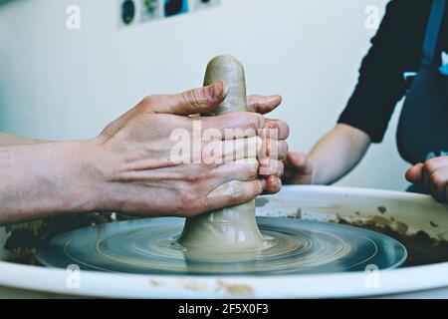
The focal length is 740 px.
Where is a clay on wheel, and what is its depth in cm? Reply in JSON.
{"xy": [228, 218], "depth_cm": 66.4}
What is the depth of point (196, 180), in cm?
64.1
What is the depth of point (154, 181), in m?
0.64
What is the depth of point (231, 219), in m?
0.67
